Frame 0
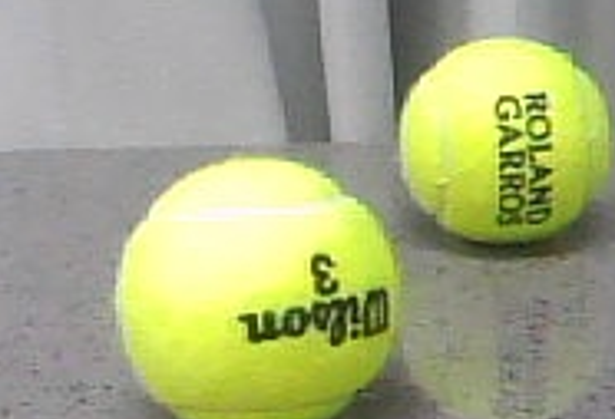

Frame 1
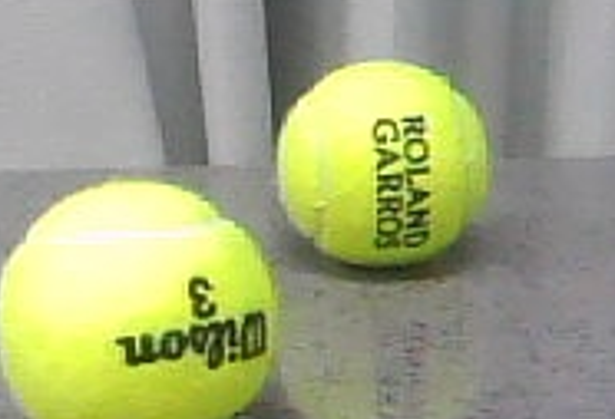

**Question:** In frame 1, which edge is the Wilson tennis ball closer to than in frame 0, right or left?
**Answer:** Left.

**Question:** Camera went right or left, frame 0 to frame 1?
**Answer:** Right.

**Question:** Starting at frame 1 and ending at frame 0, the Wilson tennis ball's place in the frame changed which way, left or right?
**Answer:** Right.

